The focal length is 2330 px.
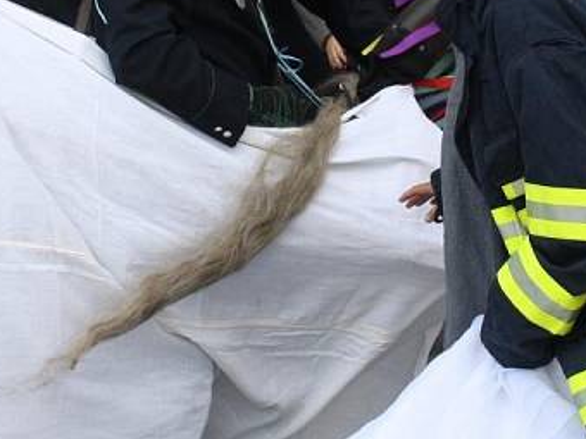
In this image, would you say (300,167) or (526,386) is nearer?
(526,386)

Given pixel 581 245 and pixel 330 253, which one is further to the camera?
pixel 330 253

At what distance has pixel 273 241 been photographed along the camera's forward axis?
4918mm

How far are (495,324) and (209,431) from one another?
1232mm

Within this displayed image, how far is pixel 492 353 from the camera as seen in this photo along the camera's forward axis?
412 centimetres

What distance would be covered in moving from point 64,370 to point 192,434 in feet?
1.24

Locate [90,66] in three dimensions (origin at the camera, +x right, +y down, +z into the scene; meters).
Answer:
(-0.42, -0.32, 4.87)

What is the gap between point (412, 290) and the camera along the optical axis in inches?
201

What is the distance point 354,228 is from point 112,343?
0.58 m

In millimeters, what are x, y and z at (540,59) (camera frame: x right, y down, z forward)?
(422, -274, 3985)

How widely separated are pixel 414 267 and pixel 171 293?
0.61 meters

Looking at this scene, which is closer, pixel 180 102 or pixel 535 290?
pixel 535 290

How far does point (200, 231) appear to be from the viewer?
485 centimetres

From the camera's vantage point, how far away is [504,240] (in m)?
4.17

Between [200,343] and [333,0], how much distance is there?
3.58 ft

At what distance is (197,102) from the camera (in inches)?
191

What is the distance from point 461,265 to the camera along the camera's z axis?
4465mm

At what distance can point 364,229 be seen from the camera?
4986mm

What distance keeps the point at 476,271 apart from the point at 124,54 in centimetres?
90

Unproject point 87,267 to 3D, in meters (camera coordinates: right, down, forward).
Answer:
(-0.42, 0.10, 4.75)

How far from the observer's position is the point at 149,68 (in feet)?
15.8
